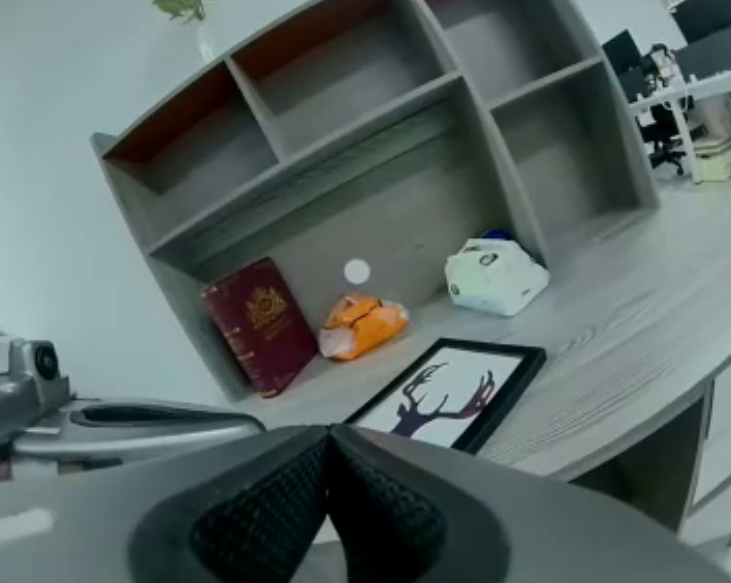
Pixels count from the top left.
Operator: In this picture, how far from the camera is pixel x=312, y=133 (centimetres)?
Robot: 55 centimeters.
Operator: If you measured from the camera, would pixel x=603, y=474 or pixel x=457, y=61 be closer?
Robot: Pixel x=603, y=474.
Operator: What distance is pixel x=528, y=71 from the camera at (centimetres)?
Robot: 50 centimeters.
Operator: need distance pixel x=528, y=71 to pixel x=603, y=474
Measure in centimetres.
Robot: 66 centimeters.
Operator: Pixel x=67, y=326 is further than pixel x=273, y=283 by how much (centimetres)?
Robot: 9 centimeters.
Operator: how far pixel x=457, y=61 from pixel x=67, y=326
Measure in centimetres.
Robot: 113 centimeters.
Operator: Taking depth into account, what's the distance between pixel x=312, y=133 and pixel x=273, y=283 (centimetres)?
Robot: 30 centimeters.
